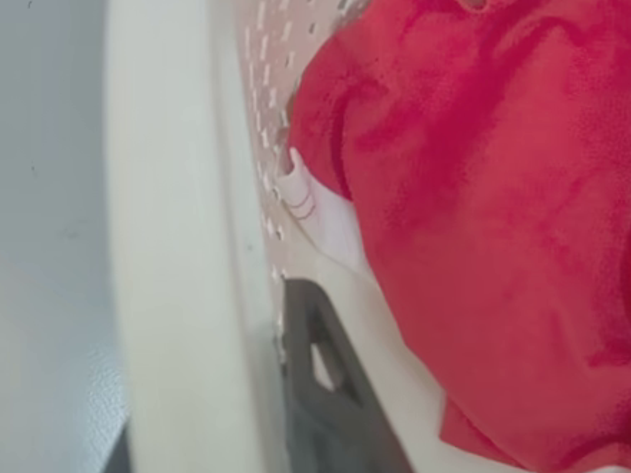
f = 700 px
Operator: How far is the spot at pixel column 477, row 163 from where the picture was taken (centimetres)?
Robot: 19.8 cm.
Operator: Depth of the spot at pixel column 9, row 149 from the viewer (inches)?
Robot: 8.2 in.
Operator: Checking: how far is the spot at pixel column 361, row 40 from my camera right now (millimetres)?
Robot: 182 mm.
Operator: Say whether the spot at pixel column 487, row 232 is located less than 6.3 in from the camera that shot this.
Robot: No.
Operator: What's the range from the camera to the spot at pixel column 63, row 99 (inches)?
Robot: 8.3 in.
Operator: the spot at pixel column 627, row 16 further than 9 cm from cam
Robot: Yes.
